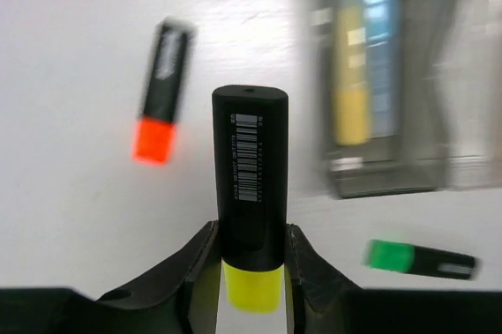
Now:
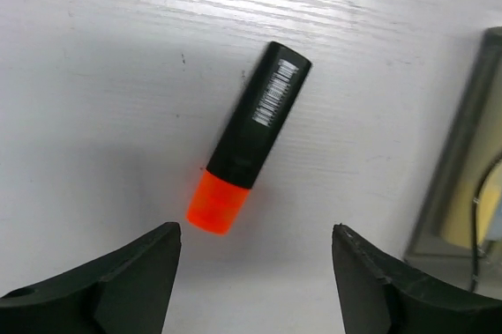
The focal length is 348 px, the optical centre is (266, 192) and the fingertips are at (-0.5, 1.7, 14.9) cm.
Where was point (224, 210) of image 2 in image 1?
[160, 144]
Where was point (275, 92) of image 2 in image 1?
[168, 55]
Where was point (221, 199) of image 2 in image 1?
[155, 136]
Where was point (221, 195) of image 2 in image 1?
[154, 132]
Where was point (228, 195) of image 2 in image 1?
[158, 131]
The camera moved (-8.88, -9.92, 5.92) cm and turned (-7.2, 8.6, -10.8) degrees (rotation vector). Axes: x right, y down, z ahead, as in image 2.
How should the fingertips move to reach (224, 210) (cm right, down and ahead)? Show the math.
In image 1: (160, 144)
Lens distortion: small
With the camera's turn undone = (160, 144) rotated by (7.2, -8.6, 10.8) degrees = (112, 68)
Disparity in y = 68 - 210 = -142 px
Pixels from centre = 68 - 192 = -124 px
Depth = (focal length × move down - pixels from centre × move ahead) / disparity = (348 × (-9.92) - (-124) × 5.92) / (-142) = (-3452.16 - (-734.08)) / (-142) = -2718.08 / (-142) = 19.1 cm
Right of the camera = (x - centre x) × depth / focal length = (224 - 266) × 19.1 / 348 = -2.3 cm
Down from the camera = (y - centre y) × depth / focal length = (210 - 192) × 19.1 / 348 = 1.0 cm
From the fingertips = (right, down, depth) - fingertips = (-2.3, 1.0, 19.1) - (-0.5, 1.7, 14.9) = (-1.8, -0.7, 4.2) cm
Would the fingertips close on that exact spot? no
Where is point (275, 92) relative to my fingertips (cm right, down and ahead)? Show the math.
In image 1: (168, 55)
Lens distortion: small
With the camera's turn undone = (168, 55) rotated by (7.2, -8.6, 10.8) degrees = (136, -31)
Disparity in x = 136 - 275 = -139 px
Pixels from centre = 136 - 266 = -130 px
Depth = (focal length × move right - pixels from centre × move ahead) / disparity = (348 × (-8.88) - (-130) × 5.92) / (-139) = (-3090.24 - (-769.6)) / (-139) = -2320.64 / (-139) = 16.7 cm
Right of the camera = (x - centre x) × depth / focal length = (275 - 266) × 16.7 / 348 = 0.4 cm
Down from the camera = (y - centre y) × depth / focal length = (92 - 192) × 16.7 / 348 = -4.8 cm
From the fingertips = (right, down, depth) - fingertips = (0.4, -4.8, 16.7) - (-0.5, 1.7, 14.9) = (0.9, -6.5, 1.8) cm
Would the fingertips close on that exact spot? no
